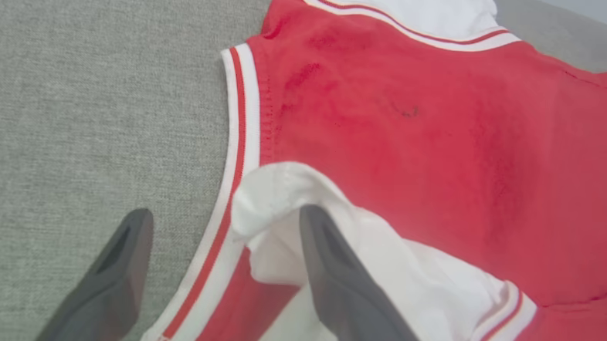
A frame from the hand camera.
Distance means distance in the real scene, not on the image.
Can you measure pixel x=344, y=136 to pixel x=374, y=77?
Approx. 2.0 inches
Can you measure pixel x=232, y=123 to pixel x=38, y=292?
Approx. 4.2 inches
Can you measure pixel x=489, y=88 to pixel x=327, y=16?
Approx. 4.5 inches
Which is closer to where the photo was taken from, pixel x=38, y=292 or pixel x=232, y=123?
Pixel x=38, y=292
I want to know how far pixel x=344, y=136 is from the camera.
Approx. 7.7 inches
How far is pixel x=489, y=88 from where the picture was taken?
Approx. 10.3 inches
